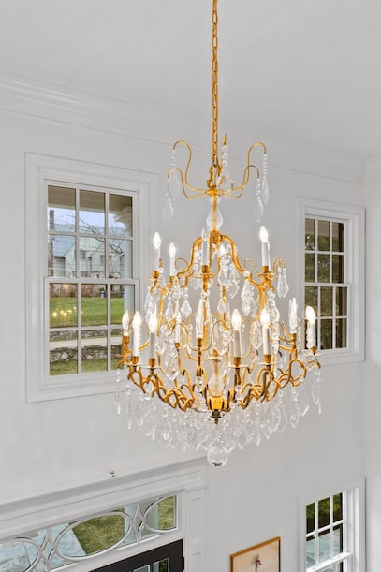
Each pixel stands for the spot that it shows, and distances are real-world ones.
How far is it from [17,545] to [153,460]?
0.97 m

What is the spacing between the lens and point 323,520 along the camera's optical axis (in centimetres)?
458

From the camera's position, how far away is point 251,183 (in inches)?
159

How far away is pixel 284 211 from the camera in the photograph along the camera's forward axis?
13.7 feet

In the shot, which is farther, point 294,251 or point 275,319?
point 294,251

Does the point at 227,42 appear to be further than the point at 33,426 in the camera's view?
No

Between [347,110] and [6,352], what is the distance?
2865mm

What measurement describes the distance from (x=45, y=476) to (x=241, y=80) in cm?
277

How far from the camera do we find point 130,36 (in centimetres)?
253

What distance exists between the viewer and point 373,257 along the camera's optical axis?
465cm

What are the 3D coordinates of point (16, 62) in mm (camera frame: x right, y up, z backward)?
(-1004, 1293, -2771)

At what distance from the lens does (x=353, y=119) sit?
3.65m

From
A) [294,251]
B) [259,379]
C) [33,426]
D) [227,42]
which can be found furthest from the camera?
[294,251]

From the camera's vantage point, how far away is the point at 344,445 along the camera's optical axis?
4554 millimetres

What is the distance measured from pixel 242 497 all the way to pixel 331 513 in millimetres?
1264

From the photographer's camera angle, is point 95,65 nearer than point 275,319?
No

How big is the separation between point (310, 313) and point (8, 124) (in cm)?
216

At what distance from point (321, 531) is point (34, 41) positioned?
457 cm

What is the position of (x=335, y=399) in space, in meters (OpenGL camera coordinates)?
(1.33, -1.04, -4.49)

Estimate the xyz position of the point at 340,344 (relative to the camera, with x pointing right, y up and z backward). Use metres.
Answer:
(1.43, -0.56, -4.66)

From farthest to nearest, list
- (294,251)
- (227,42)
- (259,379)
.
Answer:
(294,251), (227,42), (259,379)

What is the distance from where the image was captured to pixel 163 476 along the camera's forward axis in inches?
137

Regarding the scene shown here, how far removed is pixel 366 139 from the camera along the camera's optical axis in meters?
4.05
